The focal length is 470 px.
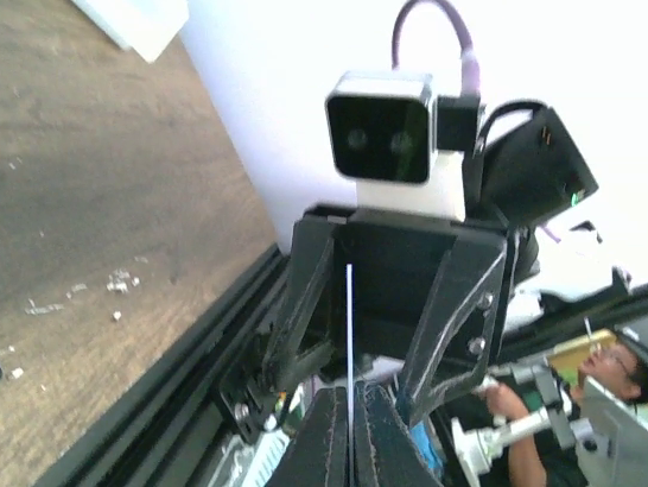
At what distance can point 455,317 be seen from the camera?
0.517ft

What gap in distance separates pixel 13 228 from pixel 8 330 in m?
0.068

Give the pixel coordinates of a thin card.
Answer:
(349, 348)

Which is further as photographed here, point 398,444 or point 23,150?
point 23,150

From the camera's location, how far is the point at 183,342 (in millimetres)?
415

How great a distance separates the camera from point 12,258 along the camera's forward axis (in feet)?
0.957

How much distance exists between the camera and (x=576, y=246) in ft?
1.422

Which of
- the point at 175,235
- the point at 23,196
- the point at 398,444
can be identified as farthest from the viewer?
the point at 175,235

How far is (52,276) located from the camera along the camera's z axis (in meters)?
0.314

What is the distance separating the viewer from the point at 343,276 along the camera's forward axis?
213mm

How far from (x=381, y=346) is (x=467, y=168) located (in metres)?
0.111

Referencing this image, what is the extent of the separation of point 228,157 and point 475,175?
478 mm

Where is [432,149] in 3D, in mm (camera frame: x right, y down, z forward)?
(41, -35, 172)

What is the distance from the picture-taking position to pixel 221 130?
0.689m

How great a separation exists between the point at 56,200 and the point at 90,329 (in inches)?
3.85

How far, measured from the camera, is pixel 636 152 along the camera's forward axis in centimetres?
65.5

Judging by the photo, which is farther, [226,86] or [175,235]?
[226,86]

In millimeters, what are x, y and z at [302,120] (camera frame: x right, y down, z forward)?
(-34, -194, 737)
